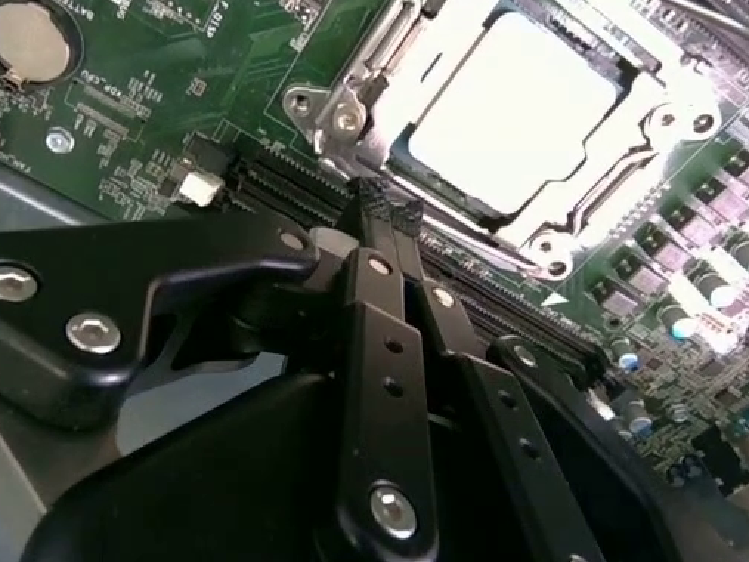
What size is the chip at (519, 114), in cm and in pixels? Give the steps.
Actual span ~ 4.4 cm
Opposite edges: (463, 191), (569, 47)
Span in pixels = sqrt((569 - 463)**2 + (191 - 47)**2) = 179 px
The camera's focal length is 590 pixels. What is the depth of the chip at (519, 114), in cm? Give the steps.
Distance from the camera = focal length * actual span / span in pixels = 590 * 4.4 / 179 = 14.5 cm
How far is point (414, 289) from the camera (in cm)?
12.5
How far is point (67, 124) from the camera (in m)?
0.163
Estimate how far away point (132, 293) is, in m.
0.081
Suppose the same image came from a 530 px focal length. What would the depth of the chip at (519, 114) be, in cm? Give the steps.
Distance from the camera = focal length * actual span / span in pixels = 530 * 4.4 / 179 = 13.0 cm
